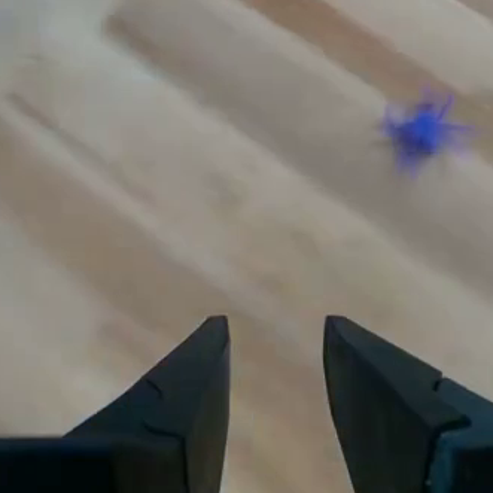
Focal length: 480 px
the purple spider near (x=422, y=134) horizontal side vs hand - right
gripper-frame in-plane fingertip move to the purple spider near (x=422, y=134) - right 0.060 m; up 0.033 m
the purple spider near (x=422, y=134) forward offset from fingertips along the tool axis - 0.095 m
